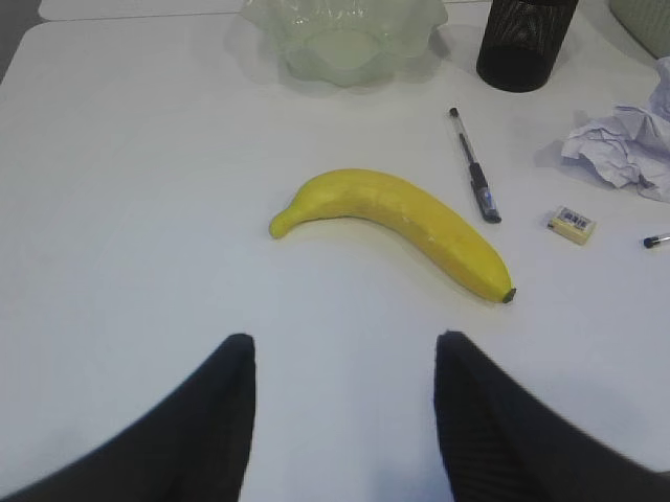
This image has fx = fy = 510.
How far is the yellow banana from the fingertips along the camera's axes (x forward, y right, z up)? Express x, y, z in centimetres as the signed offset from the fingertips to it. (29.0, 5.1, 3.9)
Relative to the point where the closed fingertips meet, find the position of the yellow eraser along the camera axes x forward, y right, z up. Give the answer in centimetres. (30.7, 19.5, 4.0)
